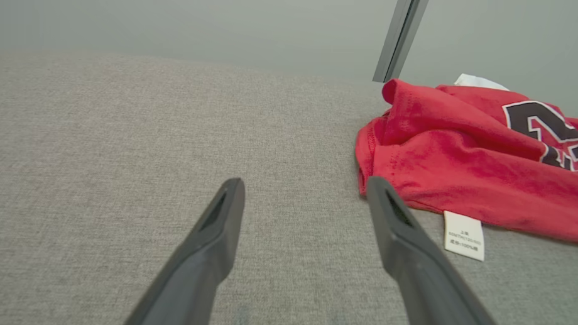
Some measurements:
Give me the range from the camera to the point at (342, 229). 0.193 metres or so.
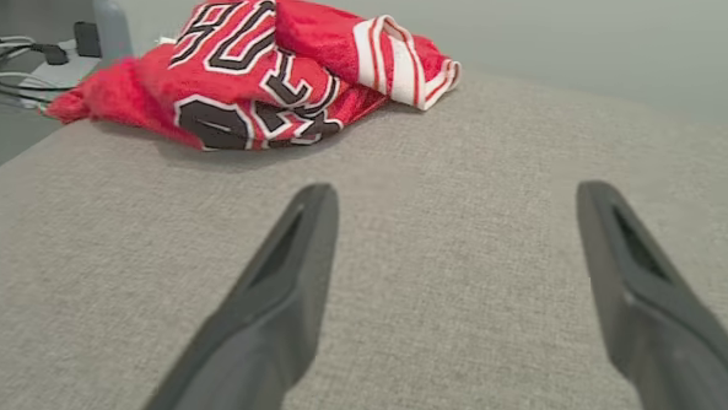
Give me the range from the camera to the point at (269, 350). 0.081 metres or so.
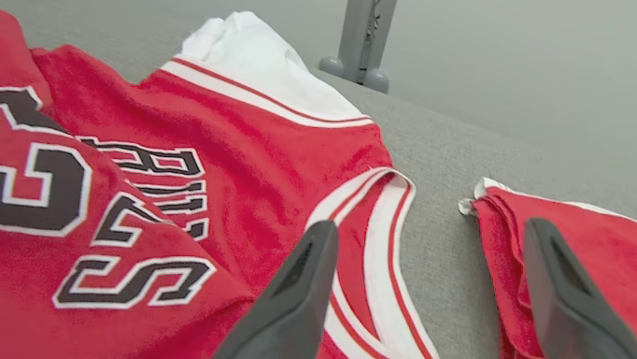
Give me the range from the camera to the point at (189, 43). 0.351 metres or so.
